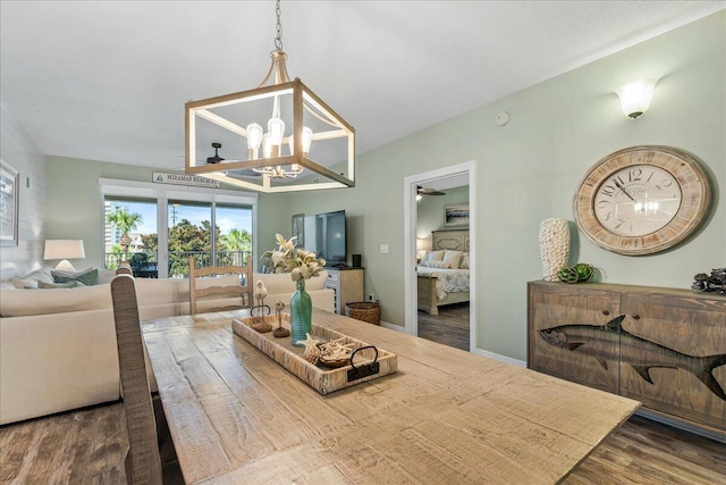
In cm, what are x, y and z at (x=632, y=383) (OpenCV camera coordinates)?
(162, 85, 196)

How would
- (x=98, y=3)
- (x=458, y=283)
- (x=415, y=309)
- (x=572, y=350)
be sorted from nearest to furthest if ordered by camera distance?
(x=98, y=3) < (x=572, y=350) < (x=415, y=309) < (x=458, y=283)

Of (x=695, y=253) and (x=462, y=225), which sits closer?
(x=695, y=253)

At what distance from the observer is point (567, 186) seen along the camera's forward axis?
262 centimetres

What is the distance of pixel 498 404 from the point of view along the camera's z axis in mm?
946

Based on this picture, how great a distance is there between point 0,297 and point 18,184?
2.50 metres

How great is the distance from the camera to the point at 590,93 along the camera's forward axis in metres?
2.50

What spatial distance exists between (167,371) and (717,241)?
301cm

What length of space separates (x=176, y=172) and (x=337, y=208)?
122 inches

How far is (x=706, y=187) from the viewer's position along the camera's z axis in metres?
1.96

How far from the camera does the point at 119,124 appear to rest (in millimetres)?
3695

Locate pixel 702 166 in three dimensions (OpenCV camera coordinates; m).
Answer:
(2.11, -0.47, 2.02)

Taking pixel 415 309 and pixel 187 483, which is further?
pixel 415 309

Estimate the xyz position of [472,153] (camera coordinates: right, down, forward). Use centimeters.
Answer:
(112, -91, 334)

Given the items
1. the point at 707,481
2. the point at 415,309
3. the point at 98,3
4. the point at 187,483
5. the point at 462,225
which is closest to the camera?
the point at 187,483

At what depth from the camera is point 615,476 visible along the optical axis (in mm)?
1608

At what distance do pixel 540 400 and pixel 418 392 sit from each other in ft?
1.18

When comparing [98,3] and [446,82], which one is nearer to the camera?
[98,3]

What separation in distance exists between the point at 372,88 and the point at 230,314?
85.8 inches

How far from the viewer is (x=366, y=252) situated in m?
4.88

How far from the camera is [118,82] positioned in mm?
2725

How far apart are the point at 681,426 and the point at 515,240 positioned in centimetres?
161

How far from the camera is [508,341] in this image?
3029 millimetres
